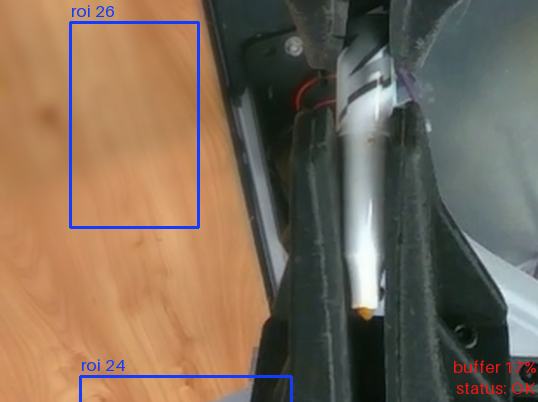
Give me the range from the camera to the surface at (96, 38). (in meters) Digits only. 0.475
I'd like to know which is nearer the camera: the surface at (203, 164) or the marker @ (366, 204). marker @ (366, 204)
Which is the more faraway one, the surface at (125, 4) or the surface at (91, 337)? surface at (91, 337)
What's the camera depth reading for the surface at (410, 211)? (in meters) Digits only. 0.117
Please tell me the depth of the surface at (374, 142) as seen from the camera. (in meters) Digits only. 0.120
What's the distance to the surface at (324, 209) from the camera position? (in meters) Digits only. 0.118
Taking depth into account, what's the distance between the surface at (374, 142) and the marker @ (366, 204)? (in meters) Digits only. 0.010
